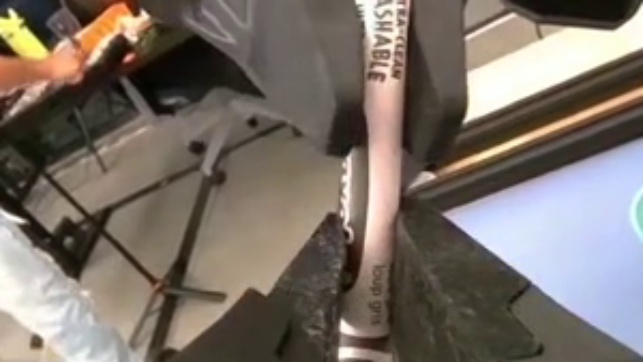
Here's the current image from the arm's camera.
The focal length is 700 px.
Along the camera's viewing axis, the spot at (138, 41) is 1.90 metres out.
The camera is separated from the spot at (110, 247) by 2.87 metres.
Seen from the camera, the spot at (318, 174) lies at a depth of 2.42 metres.
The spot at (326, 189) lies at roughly 2.32 metres from the camera.
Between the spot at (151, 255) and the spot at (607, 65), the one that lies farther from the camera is the spot at (151, 255).
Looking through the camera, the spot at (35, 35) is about 2.31 metres away.
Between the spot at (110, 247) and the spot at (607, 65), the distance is 2.60 metres.
